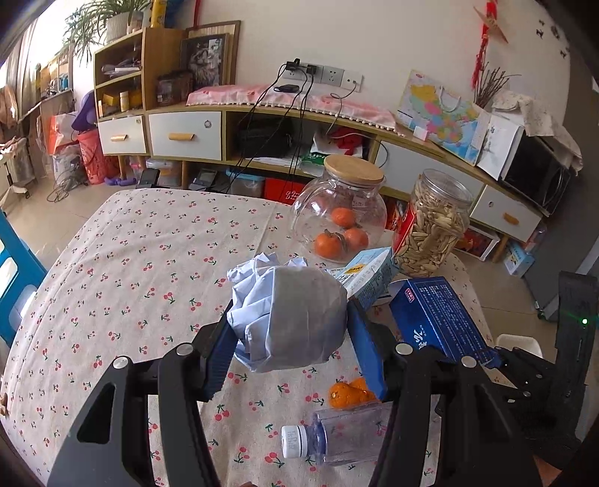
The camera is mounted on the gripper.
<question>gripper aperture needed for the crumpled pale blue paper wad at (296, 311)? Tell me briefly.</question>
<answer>The crumpled pale blue paper wad at (296, 311) is approximately 2.2 in in width.</answer>
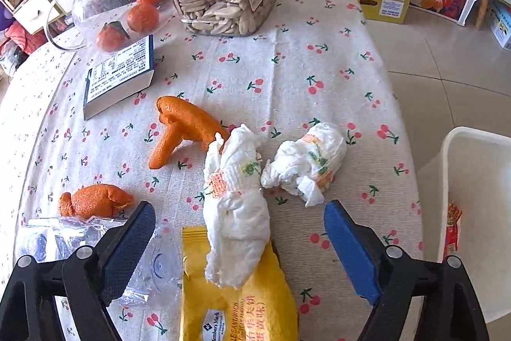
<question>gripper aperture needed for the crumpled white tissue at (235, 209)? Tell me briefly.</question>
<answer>The crumpled white tissue at (235, 209) is approximately 1.4 in in width.</answer>
